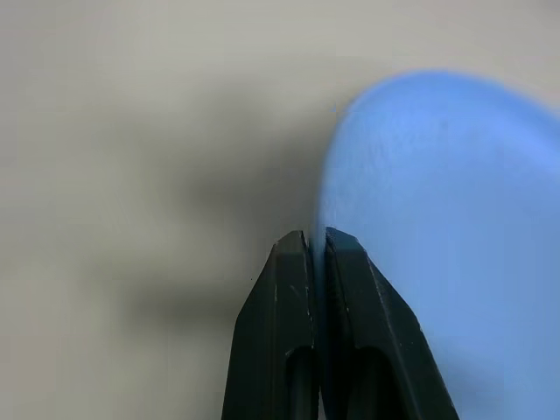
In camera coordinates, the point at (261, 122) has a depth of 15.6cm.
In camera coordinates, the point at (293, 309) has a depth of 6.6cm.
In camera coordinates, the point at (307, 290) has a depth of 7.0cm.
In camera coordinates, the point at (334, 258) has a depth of 7.7cm.
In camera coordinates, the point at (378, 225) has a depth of 12.3cm.
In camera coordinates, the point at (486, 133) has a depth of 16.5cm.
